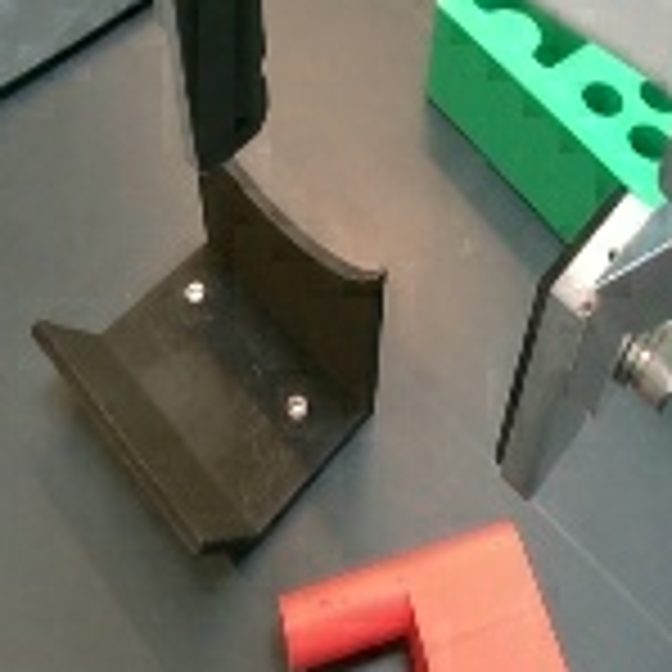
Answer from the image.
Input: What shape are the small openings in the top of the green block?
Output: The small openings are round.
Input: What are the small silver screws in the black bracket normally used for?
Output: Fastening parts in place
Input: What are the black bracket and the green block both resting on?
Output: They are both resting on a grey flat surface.
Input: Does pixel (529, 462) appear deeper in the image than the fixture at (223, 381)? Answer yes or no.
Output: No.
